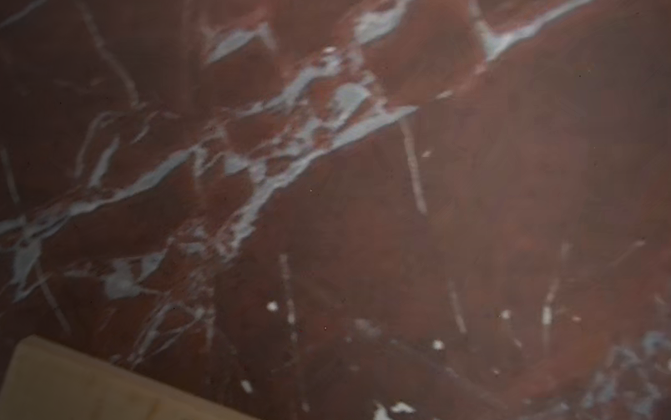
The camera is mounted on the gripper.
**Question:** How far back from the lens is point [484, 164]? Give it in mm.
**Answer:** Its depth is about 153 mm.

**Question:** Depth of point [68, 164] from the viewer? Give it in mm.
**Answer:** Somewhere near 122 mm.

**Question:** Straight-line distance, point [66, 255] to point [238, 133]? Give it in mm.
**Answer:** Just about 49 mm.

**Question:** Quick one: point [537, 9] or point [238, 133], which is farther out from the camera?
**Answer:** I'd go with point [537, 9].

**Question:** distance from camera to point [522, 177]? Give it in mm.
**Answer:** About 156 mm.

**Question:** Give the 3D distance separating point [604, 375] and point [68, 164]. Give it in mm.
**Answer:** I'd say 137 mm.

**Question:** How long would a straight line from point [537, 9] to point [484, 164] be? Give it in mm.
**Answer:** They're about 37 mm apart.

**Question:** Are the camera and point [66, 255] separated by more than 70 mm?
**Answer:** Yes

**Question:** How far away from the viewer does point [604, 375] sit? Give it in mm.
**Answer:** Roughly 159 mm from the viewpoint.

